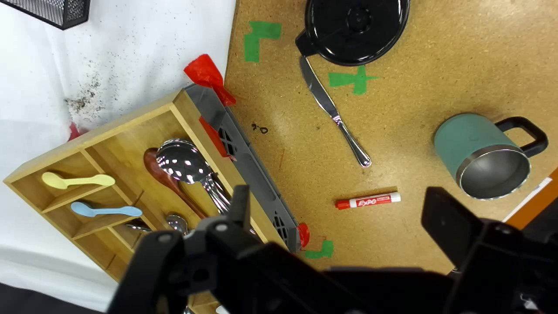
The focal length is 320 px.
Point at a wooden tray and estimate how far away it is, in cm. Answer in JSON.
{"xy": [96, 137], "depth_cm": 42.2}
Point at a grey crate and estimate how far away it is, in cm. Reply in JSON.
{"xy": [257, 178], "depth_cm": 59.7}
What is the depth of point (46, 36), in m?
0.512
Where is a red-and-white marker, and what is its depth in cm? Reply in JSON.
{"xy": [369, 200], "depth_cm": 63.2}
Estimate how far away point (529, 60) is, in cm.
47.2
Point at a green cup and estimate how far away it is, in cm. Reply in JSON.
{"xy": [472, 141], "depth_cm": 45.8}
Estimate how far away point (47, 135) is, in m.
0.623
